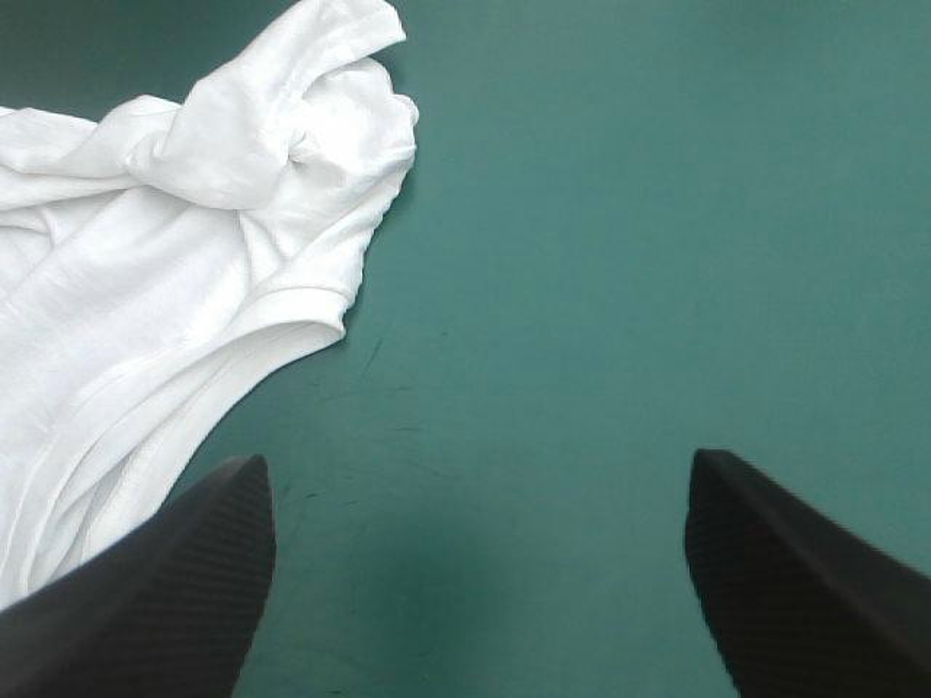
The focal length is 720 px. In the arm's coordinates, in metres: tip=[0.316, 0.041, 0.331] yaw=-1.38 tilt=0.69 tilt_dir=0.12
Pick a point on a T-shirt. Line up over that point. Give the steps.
T-shirt: at (175, 247)
Going straight down, the gripper lands at: (433, 541)
Gap right in the picture ≈ -0.144 m
Gap up in the picture ≈ 0.148 m
Picture right, in the arm's axes = (cos(yaw), sin(yaw)) = (cos(-1.38), sin(-1.38)) = (0.190, -0.982)
Picture up, in the arm's axes = (-sin(yaw), cos(yaw)) = (0.982, 0.190)
Move = gap right × picture right + gap up × picture up = -0.144 × (0.190, -0.982) + 0.148 × (0.982, 0.190) = (0.118, 0.170) m
New position = tip + move = (0.316, 0.041) + (0.118, 0.170) = (0.434, 0.211) m
Length of the move = √(0.118² + 0.170²) = 0.207 m
Lined up before the move (within 0.02 m)? 0.207 ≥ 0.02, so no
